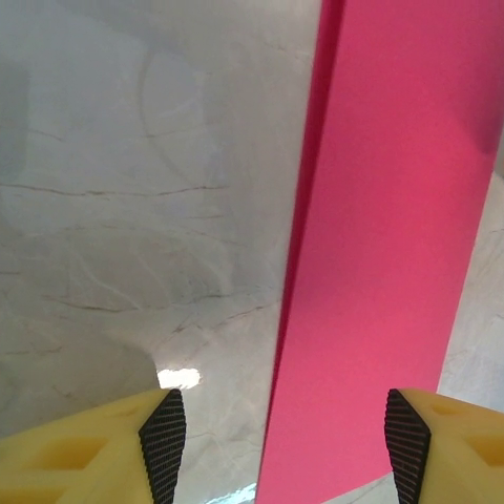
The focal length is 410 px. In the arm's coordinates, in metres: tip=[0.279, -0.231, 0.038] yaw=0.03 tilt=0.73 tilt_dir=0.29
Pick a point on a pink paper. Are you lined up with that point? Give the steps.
Pink paper: pixel (425, 68)
Going straight down, the gripper lands at: (231, 371)
Error right in the image: about 0.069 m
Error up in the image: about 0.078 m
Image right, in the arm's axes = (cos(yaw), sin(yaw)) = (cos(0.03), sin(0.03)) = (1.000, 0.030)
Image up, in the arm's axes = (-sin(yaw), cos(yaw)) = (-0.030, 1.000)
Move = error right * image right + error up * image up = 0.069 * (1.000, 0.030) + 0.078 * (-0.030, 1.000) = (0.067, 0.080) m
Goal = tip + move = (0.279, -0.231) + (0.067, 0.080) = (0.346, -0.151) m
Length of the move = sqrt(0.067^2 + 0.080^2) = 0.104 m
Lined up (within 0.02 m)? 0.104 >= 0.02, so no
